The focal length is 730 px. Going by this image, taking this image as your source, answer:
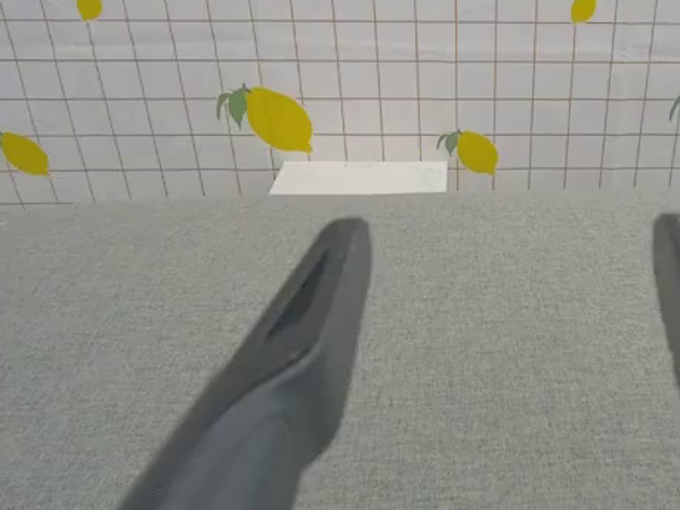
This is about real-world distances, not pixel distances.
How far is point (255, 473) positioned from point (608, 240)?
0.335m

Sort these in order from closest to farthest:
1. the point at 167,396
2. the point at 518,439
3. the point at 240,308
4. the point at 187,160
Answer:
the point at 518,439 → the point at 167,396 → the point at 240,308 → the point at 187,160

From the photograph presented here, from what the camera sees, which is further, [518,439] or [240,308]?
[240,308]

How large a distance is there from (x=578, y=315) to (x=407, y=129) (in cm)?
65.0

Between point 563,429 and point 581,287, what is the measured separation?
9.1 cm

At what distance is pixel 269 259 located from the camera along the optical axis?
39.2cm

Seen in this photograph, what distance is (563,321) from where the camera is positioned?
0.313m

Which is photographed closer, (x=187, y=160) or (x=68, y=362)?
(x=68, y=362)

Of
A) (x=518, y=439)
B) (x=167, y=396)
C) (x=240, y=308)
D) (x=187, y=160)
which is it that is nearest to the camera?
(x=518, y=439)

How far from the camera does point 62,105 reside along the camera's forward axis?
3.227 feet

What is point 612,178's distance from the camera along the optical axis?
93.4cm

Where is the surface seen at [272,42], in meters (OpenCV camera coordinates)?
(-0.080, -0.261, 0.895)

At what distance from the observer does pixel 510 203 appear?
43.2 centimetres

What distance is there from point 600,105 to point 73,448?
2.533 ft

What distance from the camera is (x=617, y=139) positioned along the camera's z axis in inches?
35.57

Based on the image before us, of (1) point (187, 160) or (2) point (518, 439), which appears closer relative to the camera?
(2) point (518, 439)

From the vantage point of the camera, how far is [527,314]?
12.62 inches

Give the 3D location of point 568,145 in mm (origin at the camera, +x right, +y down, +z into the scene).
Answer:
(303, -145, 919)

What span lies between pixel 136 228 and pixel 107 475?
7.50 inches

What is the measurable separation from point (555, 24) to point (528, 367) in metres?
0.656

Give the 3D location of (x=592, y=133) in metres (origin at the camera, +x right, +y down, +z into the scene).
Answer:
(0.331, -0.160, 0.904)

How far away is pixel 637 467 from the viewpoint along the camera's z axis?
0.243 meters

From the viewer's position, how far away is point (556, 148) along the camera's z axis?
0.924 metres
